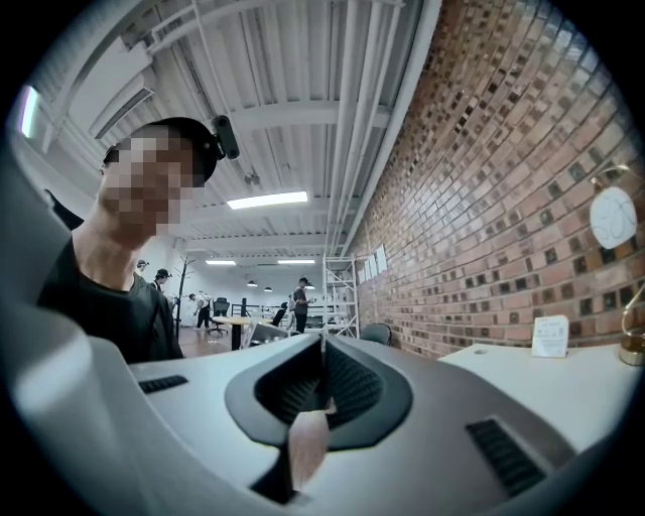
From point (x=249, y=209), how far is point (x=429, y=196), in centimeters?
They're about 306.8cm apart.
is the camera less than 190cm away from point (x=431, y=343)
Yes
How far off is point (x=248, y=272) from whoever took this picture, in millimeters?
I'd say 4669mm.
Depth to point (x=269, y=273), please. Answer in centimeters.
I'd say 468.4cm.
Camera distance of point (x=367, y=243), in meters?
It's 2.250m away.
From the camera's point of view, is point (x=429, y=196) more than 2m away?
No
